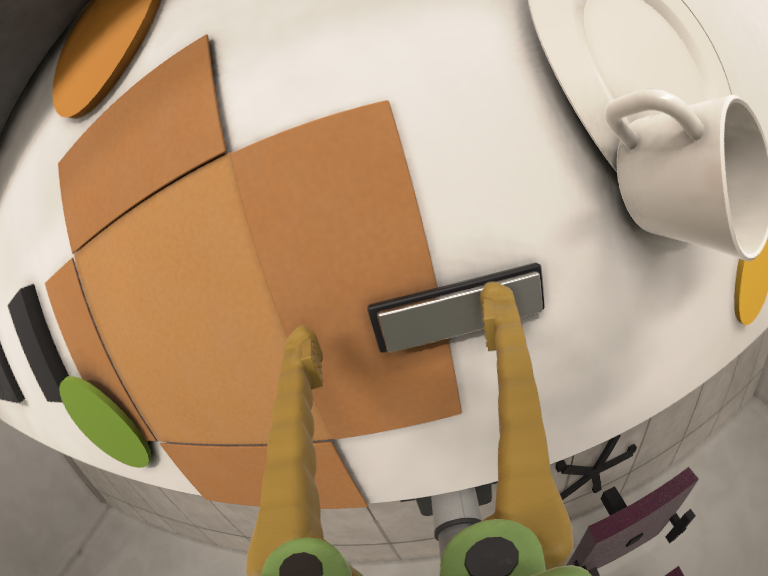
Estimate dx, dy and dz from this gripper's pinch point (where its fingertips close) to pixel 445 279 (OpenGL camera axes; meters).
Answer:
(0.032, 0.027, -0.021)

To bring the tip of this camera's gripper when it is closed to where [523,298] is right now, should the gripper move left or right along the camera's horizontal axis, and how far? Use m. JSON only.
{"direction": "right", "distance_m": 0.081}

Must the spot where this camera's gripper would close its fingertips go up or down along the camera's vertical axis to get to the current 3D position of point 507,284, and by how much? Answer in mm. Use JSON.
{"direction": "up", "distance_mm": 23}

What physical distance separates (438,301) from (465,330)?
2.7 cm

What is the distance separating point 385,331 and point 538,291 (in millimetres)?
103

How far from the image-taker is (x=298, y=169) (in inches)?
6.73

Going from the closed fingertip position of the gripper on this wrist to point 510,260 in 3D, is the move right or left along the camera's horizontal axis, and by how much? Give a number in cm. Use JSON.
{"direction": "right", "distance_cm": 7.6}

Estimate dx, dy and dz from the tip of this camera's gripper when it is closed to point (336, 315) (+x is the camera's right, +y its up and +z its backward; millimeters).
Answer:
(-40, 3, -24)

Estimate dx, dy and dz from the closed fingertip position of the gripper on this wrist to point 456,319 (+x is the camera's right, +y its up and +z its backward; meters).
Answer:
(0.036, 0.002, -0.008)

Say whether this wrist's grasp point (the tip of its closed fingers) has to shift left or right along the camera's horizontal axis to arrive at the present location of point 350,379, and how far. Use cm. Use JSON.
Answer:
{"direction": "left", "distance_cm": 3.3}

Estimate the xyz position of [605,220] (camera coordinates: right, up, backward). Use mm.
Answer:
(165, 50, -175)

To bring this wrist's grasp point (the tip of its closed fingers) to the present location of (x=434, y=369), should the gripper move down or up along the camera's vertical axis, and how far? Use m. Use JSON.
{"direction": "down", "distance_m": 0.038}

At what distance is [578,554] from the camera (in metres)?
0.78

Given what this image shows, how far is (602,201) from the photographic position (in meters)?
0.17

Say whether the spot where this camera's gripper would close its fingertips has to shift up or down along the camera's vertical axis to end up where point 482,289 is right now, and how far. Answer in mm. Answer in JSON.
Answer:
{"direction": "up", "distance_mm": 20}

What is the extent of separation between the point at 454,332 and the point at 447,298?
0.02 m

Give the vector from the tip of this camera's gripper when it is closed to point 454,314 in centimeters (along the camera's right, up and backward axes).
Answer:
(3.5, 0.5, -0.7)

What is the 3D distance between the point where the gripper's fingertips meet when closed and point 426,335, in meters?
0.02

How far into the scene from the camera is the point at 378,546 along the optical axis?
5.027ft

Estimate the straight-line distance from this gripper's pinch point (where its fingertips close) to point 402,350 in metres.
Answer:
0.04
